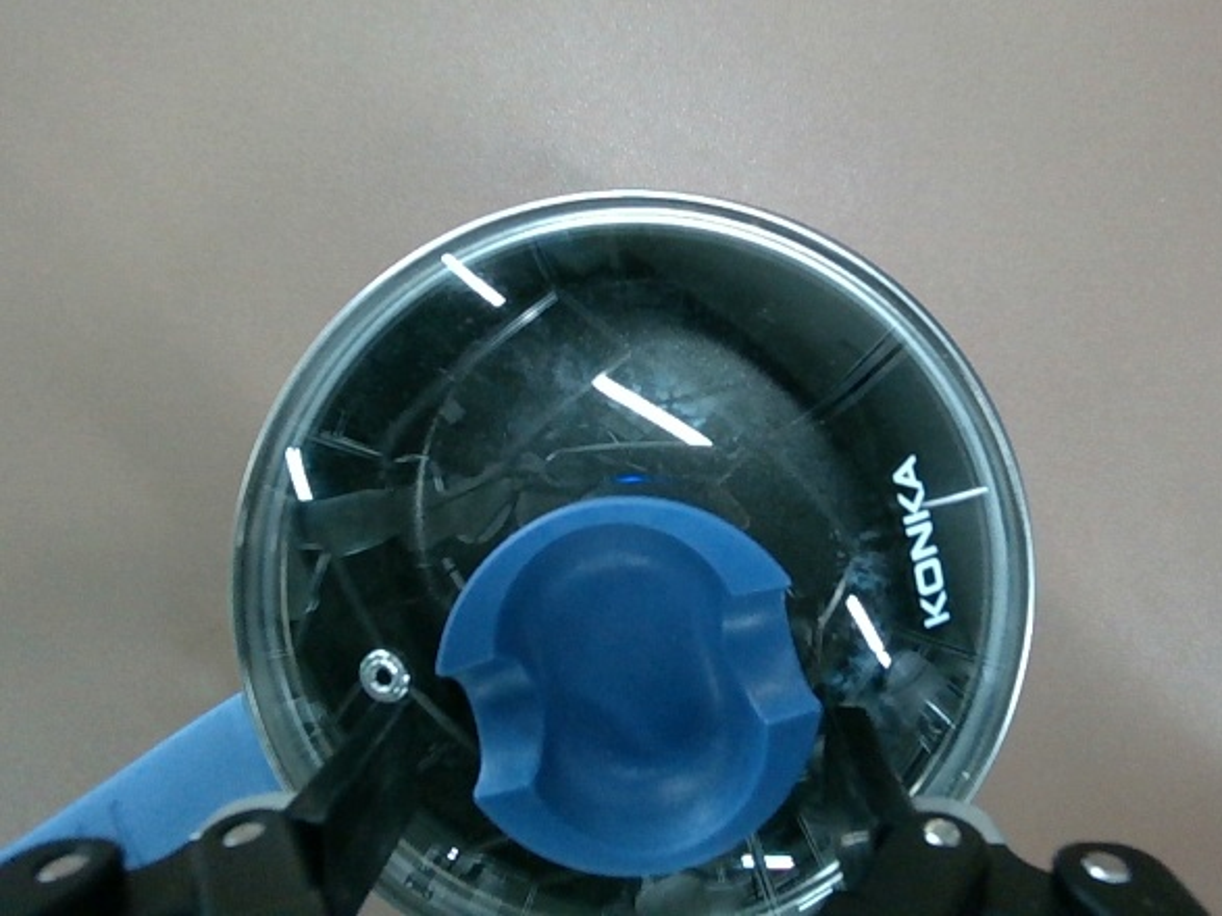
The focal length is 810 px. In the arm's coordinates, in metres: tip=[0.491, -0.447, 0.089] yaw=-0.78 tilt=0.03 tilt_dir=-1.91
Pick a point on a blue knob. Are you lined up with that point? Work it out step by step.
Blue knob: at (617, 646)
Going straight down, the gripper lands at: (622, 730)
Gap right in the image ≈ 0.002 m
Gap up in the image ≈ 0.028 m
Image right, in the arm's axes = (cos(yaw), sin(yaw)) = (cos(-0.78), sin(-0.78)) = (0.711, -0.703)
Image up, in the arm's axes = (-sin(yaw), cos(yaw)) = (0.703, 0.711)
Move = gap right * image right + gap up * image up = 0.002 * (0.711, -0.703) + 0.028 * (0.703, 0.711) = (0.021, 0.019) m
New position = tip + move = (0.491, -0.447) + (0.021, 0.019) = (0.512, -0.428) m
Length of the move = sqrt(0.021^2 + 0.019^2) = 0.028 m
Lined up (within 0.02 m)? 0.028 >= 0.02, so no
